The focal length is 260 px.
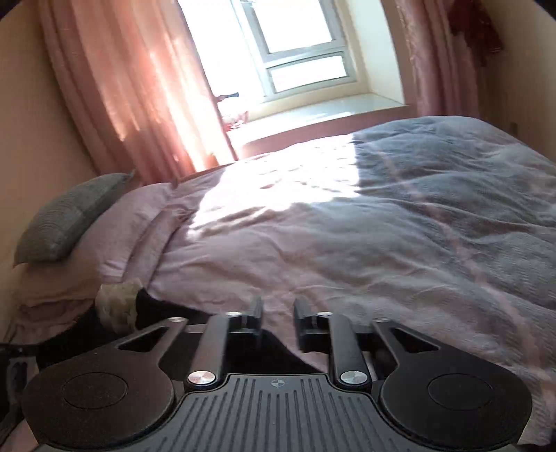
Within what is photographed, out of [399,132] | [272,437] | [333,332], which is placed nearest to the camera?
[272,437]

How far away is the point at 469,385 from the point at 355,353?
0.117ft

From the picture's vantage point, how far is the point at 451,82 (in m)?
1.101

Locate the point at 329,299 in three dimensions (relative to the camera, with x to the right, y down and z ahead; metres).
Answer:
(0.080, 0.095, 0.411)

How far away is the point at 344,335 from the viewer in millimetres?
78

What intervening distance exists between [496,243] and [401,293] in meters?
0.227

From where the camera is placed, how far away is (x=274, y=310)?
0.433 m

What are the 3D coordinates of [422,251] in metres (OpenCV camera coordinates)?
(0.254, 0.018, 0.414)

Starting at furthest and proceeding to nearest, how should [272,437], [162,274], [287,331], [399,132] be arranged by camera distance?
1. [399,132]
2. [162,274]
3. [287,331]
4. [272,437]

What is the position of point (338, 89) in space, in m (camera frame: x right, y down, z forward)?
(0.501, -1.299, 1.899)

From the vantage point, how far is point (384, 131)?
84.0 centimetres

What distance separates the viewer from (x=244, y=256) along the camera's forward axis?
0.559 metres

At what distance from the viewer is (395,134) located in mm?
804

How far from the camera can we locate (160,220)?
70.2 centimetres

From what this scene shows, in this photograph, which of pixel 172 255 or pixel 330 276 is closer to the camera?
pixel 330 276

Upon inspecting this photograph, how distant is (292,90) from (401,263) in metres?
2.062

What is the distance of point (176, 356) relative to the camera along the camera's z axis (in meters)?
0.068

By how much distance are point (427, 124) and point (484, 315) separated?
2.591ft

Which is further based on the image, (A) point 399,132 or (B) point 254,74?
(B) point 254,74

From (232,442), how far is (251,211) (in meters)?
0.669

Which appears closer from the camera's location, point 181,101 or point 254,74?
point 181,101

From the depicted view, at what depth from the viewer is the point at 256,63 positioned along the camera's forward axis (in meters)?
1.739

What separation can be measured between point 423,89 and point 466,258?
1.341m
